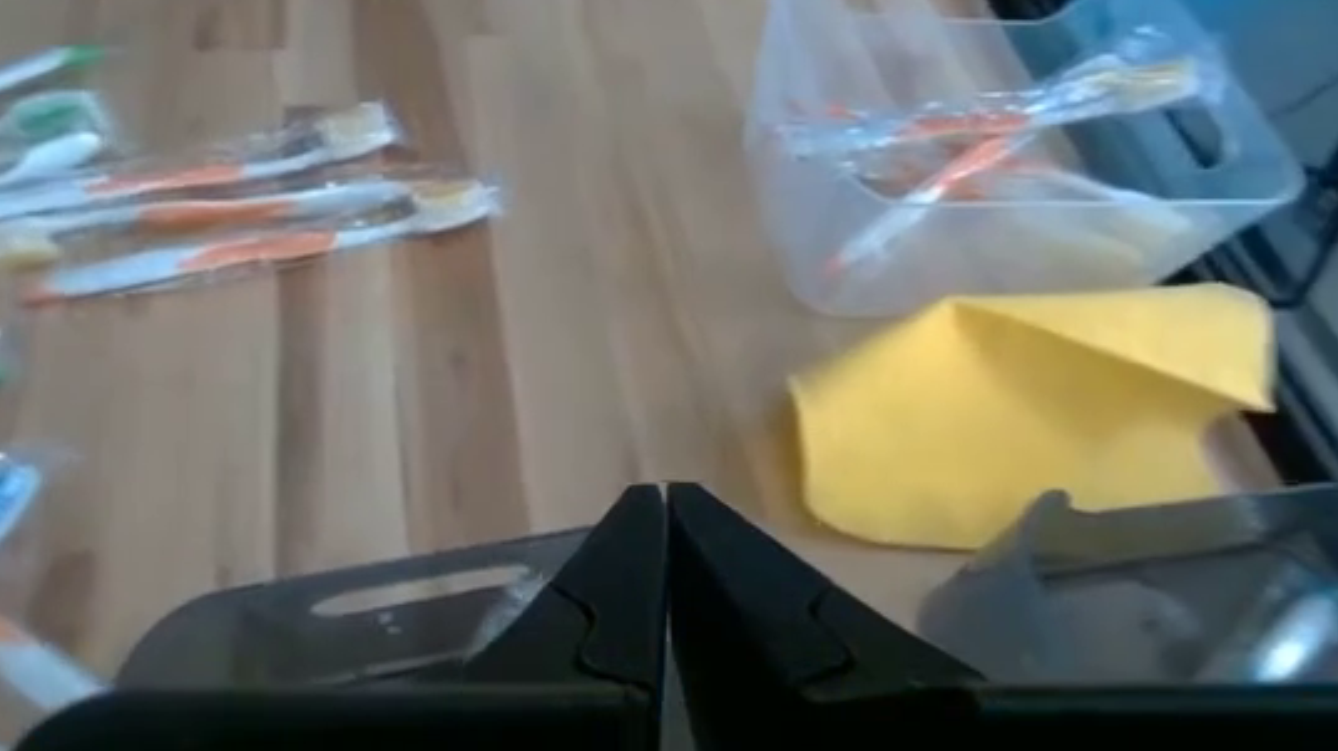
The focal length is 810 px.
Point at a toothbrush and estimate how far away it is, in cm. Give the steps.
Pixel: (147, 269)
Edges: (23, 297), (492, 199)
Size in pixels = √((492 - 23)² + (297 - 199)²) = 479 px
Actual size ≈ 18.9 cm
Depth = focal length × actual size / size in pixels = 810 × 18.9 / 479 = 32.0 cm
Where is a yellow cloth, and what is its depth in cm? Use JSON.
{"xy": [1020, 396], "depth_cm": 32.6}
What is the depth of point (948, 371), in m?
0.316
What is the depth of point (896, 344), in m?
0.305
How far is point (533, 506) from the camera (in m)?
0.292
